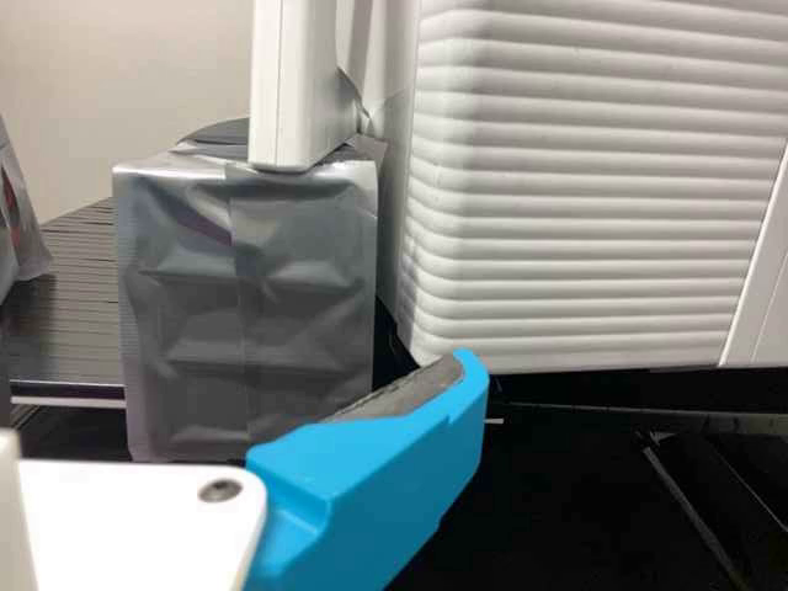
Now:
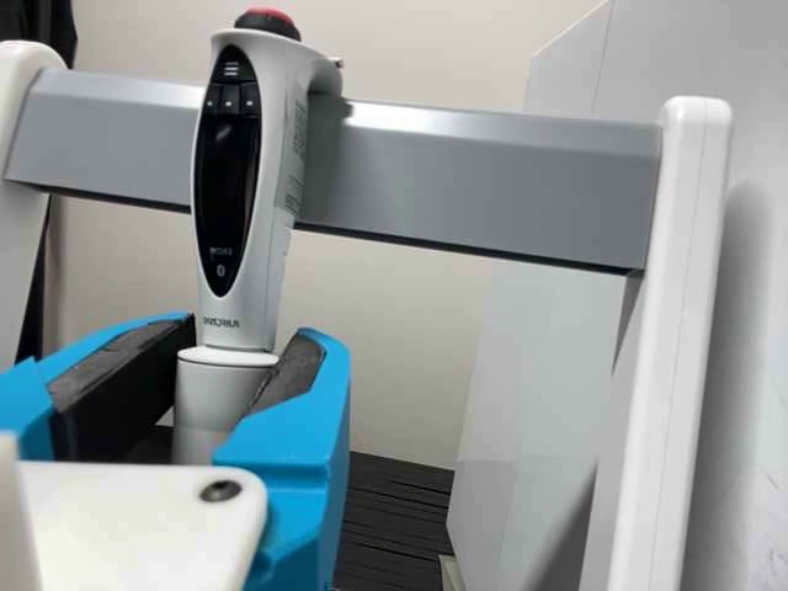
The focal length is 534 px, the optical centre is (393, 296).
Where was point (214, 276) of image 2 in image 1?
out of view
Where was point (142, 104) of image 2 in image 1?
out of view
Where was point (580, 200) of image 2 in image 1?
out of view
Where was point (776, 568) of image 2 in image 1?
out of view
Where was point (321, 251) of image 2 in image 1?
out of view
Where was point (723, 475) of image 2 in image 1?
out of view
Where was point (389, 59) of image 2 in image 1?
out of view
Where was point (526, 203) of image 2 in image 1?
out of view
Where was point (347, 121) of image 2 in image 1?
out of view
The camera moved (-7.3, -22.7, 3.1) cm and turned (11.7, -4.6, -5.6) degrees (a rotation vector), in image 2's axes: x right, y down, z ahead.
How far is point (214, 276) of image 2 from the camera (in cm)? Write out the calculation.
In image 1: out of view, so can't triangulate
Estimated depth ~ 12.9 cm
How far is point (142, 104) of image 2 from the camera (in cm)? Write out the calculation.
In image 1: out of view, so can't triangulate
Estimated depth ~ 21.2 cm
